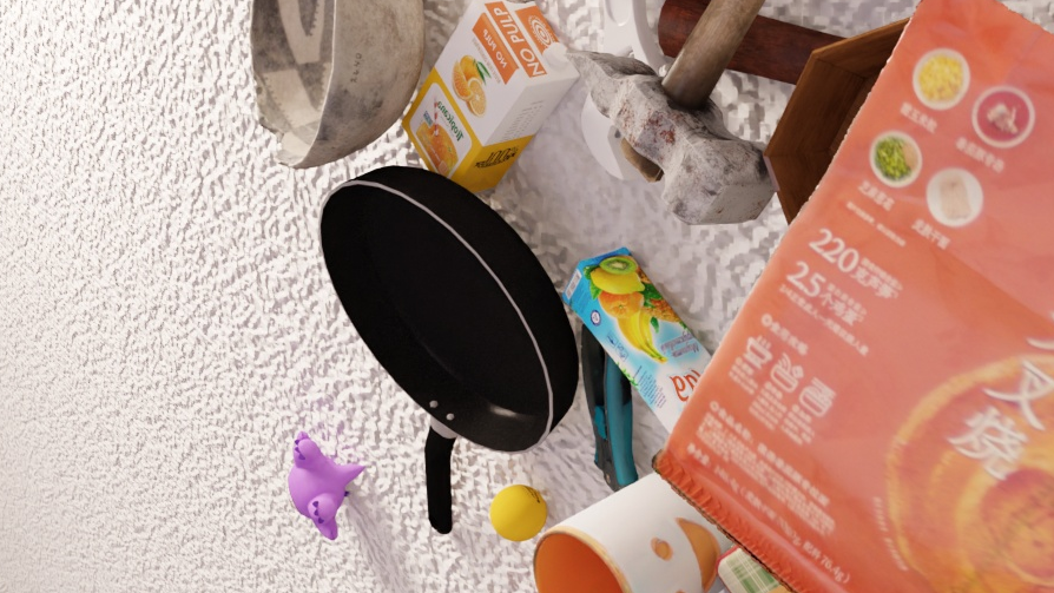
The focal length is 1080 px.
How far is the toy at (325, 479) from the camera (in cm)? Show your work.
Edges: (359, 464), (329, 539)
Physical size ≈ 7.2 cm
Size in the image = √((359 − 329)² + (539 − 464)²) = 81 px
Depth = focal length × physical size ÷ size in the image = 1080 × 7.2 ÷ 81 = 96.0 cm
